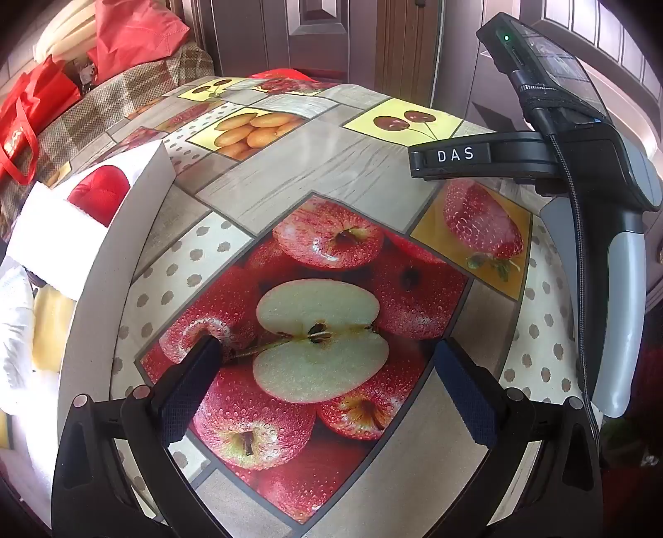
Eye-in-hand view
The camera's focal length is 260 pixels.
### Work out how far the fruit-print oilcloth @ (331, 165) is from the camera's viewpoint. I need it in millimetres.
Maybe 194mm.

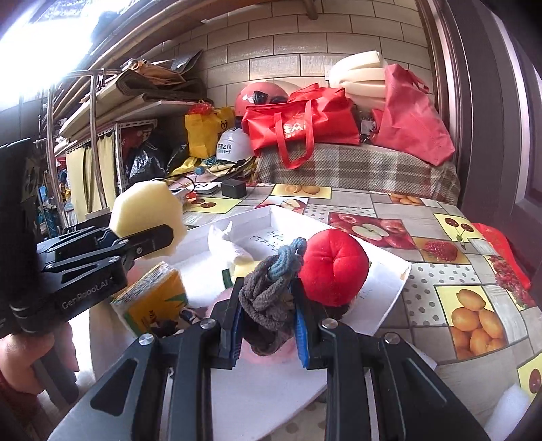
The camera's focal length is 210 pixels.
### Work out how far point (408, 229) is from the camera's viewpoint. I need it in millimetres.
Maybe 343mm.

